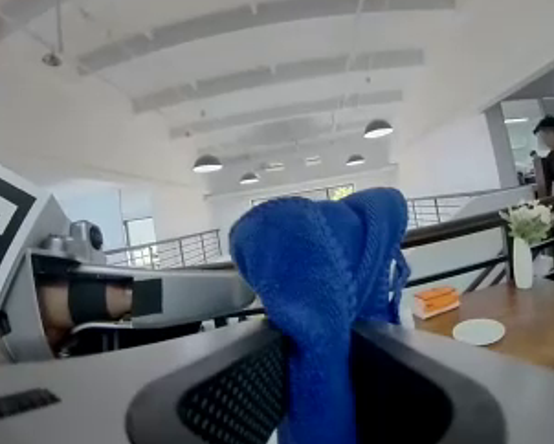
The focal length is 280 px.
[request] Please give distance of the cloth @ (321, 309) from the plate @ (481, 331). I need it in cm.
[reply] 87.4
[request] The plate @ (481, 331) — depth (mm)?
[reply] 670
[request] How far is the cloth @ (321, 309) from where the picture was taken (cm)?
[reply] 9.3
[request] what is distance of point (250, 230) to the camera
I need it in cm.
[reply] 10.4
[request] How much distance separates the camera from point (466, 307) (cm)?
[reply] 85.0
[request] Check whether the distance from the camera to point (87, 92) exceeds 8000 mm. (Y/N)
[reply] N
